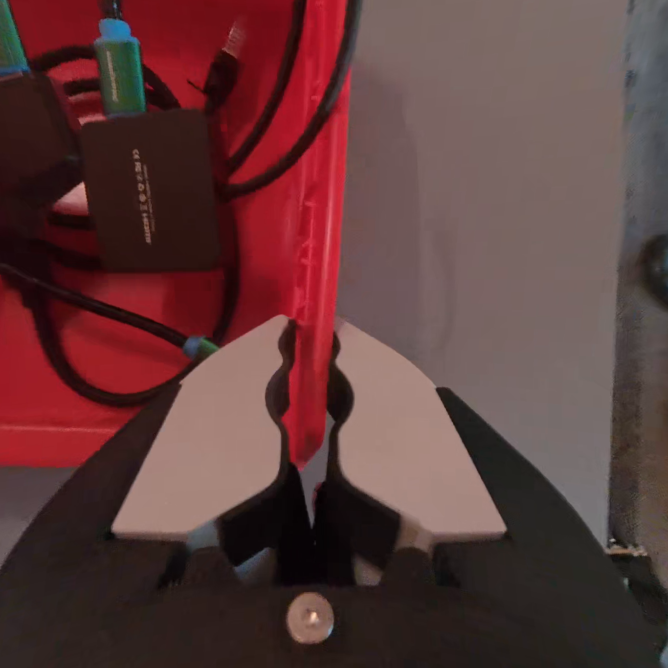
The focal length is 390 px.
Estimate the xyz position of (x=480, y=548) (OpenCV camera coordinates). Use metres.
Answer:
(0.023, 0.034, 0.063)

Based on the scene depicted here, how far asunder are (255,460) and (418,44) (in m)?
0.304

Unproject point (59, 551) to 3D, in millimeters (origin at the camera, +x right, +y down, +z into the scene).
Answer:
(-42, 33, 57)

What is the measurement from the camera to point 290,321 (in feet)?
0.398

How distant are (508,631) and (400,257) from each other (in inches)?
8.13

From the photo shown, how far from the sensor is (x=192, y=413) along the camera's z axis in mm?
84

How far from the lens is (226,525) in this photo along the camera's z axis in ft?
0.208

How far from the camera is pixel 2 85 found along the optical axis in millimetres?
142

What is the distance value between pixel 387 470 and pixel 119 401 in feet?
0.515

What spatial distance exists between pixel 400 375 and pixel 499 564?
4.7 cm

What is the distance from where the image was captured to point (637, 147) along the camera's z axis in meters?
1.243

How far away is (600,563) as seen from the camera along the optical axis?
0.203 ft

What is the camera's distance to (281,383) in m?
0.103

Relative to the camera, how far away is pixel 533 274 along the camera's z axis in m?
0.252

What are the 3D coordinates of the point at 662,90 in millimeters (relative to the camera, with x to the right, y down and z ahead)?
(995, -742, 1303)

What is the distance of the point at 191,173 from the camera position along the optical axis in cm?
14.5
